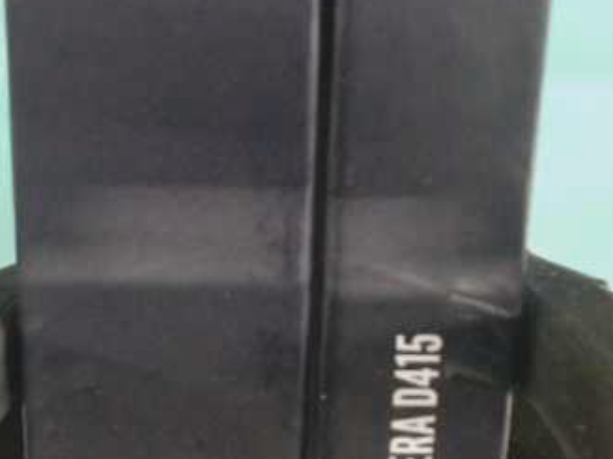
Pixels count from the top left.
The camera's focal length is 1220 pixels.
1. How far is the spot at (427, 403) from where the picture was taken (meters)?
The spot at (427, 403) has a depth from the camera of 0.122m.
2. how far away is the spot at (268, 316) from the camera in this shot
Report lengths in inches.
The estimated depth of the spot at (268, 316) from the camera is 4.6in.
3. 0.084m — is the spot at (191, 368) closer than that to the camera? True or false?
False
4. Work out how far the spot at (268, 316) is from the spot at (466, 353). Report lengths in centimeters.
A straight line from the spot at (268, 316) to the spot at (466, 353) would be 2.0cm long.
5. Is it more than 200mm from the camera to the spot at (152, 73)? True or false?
False
